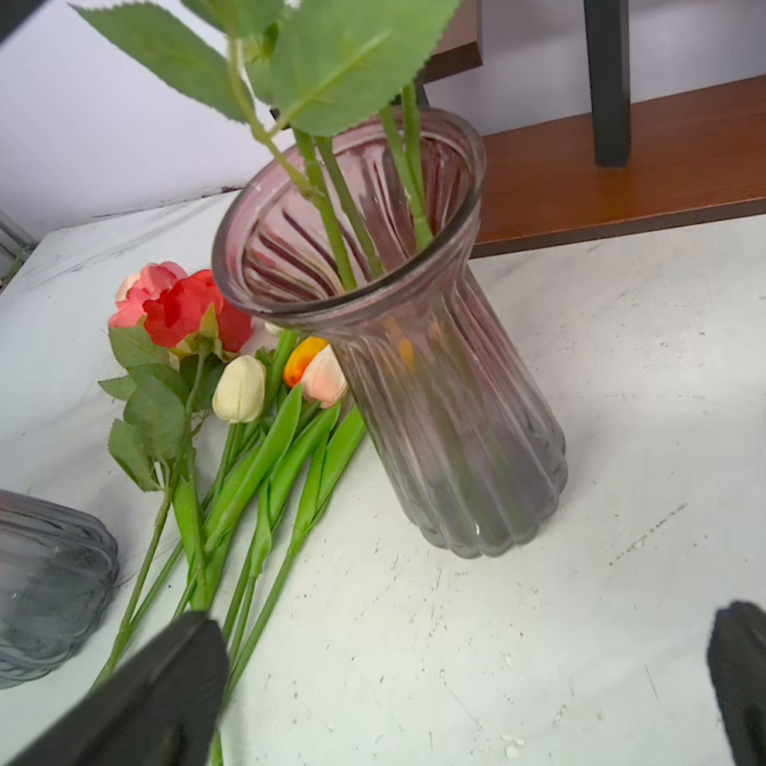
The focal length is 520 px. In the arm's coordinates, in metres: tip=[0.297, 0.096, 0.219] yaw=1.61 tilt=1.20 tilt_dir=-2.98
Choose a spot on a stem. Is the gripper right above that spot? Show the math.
Stem: at (365, 240)
Spot straight below the gripper: (588, 754)
Gap right in the picture ≈ -0.044 m
Gap up in the picture ≈ 0.133 m
Picture right, in the arm's axes = (cos(yaw), sin(yaw)) = (cos(1.61), sin(1.61)) = (-0.039, 0.999)
Picture up, in the arm's axes = (-sin(yaw), cos(yaw)) = (-0.999, -0.039)
Move = gap right * picture right + gap up * picture up = -0.044 * (-0.039, 0.999) + 0.133 * (-0.999, -0.039) = (-0.131, -0.049) m
Goal = tip + move = (0.297, 0.096) + (-0.131, -0.049) = (0.166, 0.047) m
Length of the move = sqrt((-0.131)^2 + (-0.049)^2) = 0.140 m
Lined up (within 0.02 m)? 0.140 >= 0.02, so no
